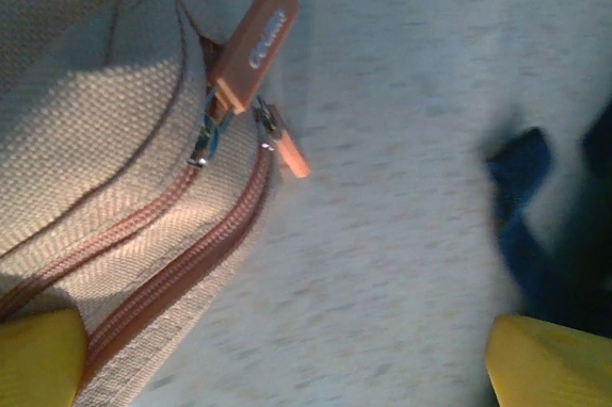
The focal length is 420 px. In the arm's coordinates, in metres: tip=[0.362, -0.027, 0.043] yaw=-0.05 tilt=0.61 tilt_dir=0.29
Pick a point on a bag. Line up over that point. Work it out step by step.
Bag: at (81, 200)
Spot straight below the gripper: (224, 278)
Gap right in the image ≈ -0.036 m
Gap up in the image ≈ 0.035 m
Image right, in the arm's axes = (cos(yaw), sin(yaw)) = (cos(-0.05), sin(-0.05)) = (0.999, -0.050)
Image up, in the arm's axes = (-sin(yaw), cos(yaw)) = (0.050, 0.999)
Move = gap right × image right + gap up × image up = -0.036 × (0.999, -0.050) + 0.035 × (0.050, 0.999) = (-0.034, 0.037) m
Goal = tip + move = (0.362, -0.027) + (-0.034, 0.037) = (0.328, 0.010) m
Distance to move = √((-0.034)² + 0.037²) = 0.050 m
Lined up before the move (within 0.02 m)? 0.050 ≥ 0.02, so no
